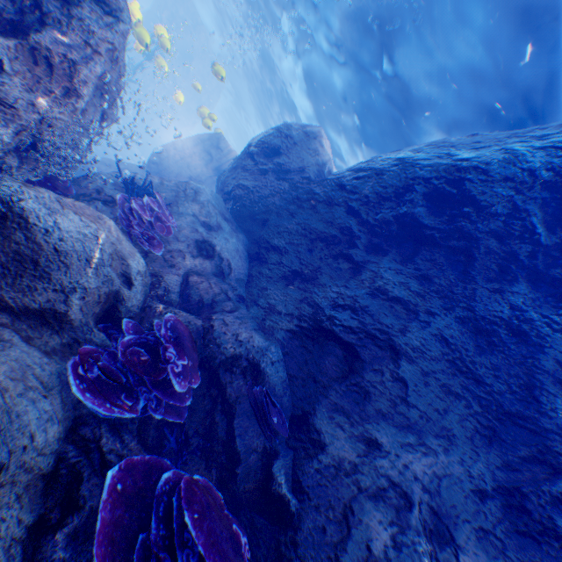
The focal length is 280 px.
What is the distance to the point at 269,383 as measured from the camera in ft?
15.2

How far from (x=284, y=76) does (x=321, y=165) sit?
15.1 m

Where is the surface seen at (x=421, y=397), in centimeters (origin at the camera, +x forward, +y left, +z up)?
(430, -216, -178)

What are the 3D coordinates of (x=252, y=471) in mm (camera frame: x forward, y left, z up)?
(3773, 383, -2553)

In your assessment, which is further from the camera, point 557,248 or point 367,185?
point 367,185

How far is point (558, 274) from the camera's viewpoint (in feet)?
15.1

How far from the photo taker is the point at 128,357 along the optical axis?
316 cm

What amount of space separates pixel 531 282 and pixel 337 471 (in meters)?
4.40

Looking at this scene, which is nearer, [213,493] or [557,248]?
[213,493]

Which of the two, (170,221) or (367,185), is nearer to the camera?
(170,221)

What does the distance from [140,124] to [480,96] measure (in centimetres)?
3437

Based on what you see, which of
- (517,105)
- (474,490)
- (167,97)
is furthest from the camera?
(167,97)

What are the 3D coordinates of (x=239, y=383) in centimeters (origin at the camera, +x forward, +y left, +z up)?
(454, 67, -165)

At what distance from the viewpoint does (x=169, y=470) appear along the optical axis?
3.05 m

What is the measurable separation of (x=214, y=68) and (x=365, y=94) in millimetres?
6554

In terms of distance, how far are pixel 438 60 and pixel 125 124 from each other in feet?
108

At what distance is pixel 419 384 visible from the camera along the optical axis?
4371mm

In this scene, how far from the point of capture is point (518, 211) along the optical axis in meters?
4.86

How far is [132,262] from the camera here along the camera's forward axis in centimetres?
396

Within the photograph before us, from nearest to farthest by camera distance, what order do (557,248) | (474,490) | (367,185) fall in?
(474,490) < (557,248) < (367,185)

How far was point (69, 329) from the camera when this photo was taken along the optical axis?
3166mm

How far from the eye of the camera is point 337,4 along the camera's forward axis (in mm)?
11008

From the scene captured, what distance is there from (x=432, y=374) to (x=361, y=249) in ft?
8.73
